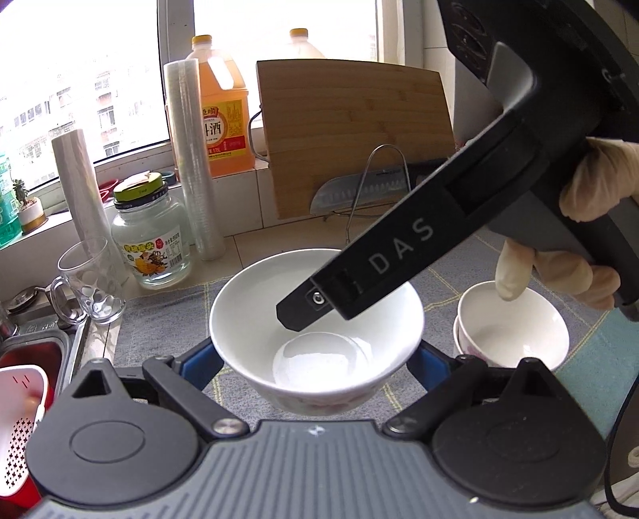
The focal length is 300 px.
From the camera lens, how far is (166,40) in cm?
37.1

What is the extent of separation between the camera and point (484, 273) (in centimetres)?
36.7

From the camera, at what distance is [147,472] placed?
39 millimetres

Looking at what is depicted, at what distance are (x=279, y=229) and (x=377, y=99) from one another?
0.922 ft

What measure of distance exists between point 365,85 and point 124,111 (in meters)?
0.470

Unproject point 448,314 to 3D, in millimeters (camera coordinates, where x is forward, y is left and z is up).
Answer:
(305, -145, -53)

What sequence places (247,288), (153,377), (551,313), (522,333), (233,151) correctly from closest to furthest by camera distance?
(153,377), (247,288), (551,313), (522,333), (233,151)

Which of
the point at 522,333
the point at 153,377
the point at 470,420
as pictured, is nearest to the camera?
the point at 470,420

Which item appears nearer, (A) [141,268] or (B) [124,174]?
(A) [141,268]

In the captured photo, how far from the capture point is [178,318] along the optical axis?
31.7 centimetres

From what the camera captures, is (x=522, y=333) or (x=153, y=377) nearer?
(x=153, y=377)

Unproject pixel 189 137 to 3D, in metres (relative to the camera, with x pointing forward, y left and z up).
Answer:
(0.343, 0.170, 0.172)

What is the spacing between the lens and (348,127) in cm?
42.4

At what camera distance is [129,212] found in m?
0.324

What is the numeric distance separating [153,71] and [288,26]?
28.4 centimetres

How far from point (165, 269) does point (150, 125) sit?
0.334 metres

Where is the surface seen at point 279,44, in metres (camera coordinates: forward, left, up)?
(0.451, 0.073, 0.428)

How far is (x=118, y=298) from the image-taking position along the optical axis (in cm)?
33.6

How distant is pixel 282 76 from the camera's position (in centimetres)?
38.2

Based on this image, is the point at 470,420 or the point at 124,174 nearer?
the point at 470,420

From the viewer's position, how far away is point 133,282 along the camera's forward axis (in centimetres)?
38.5

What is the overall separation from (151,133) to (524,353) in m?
0.692

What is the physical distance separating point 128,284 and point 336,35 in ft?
2.138
